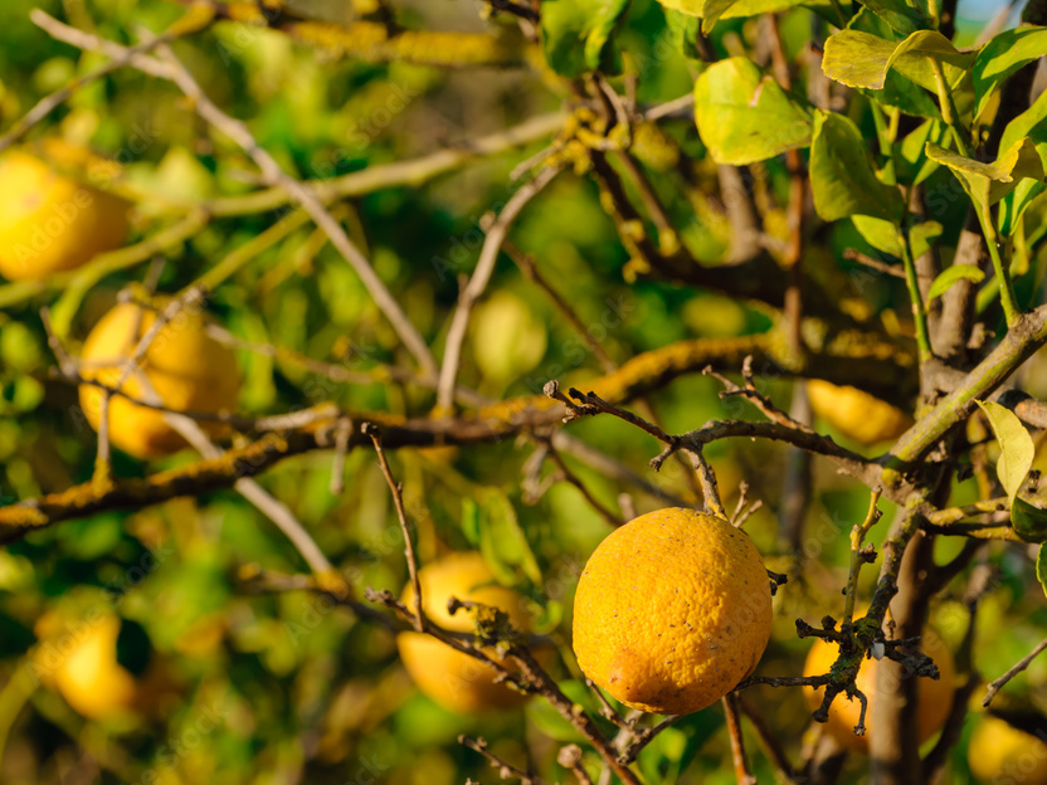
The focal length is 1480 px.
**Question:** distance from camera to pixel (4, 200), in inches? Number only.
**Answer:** 31.8

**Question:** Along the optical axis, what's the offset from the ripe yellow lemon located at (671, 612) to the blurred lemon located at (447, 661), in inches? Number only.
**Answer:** 11.1

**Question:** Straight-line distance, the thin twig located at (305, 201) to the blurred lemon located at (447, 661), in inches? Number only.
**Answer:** 9.3

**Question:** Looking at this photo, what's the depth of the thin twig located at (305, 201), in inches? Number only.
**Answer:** 28.1

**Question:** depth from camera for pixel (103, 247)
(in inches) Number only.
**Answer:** 33.1

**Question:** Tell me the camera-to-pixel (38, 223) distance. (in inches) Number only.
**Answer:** 31.4

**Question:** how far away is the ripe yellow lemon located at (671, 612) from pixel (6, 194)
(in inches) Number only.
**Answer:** 19.8

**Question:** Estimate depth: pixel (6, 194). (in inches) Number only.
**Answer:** 31.8

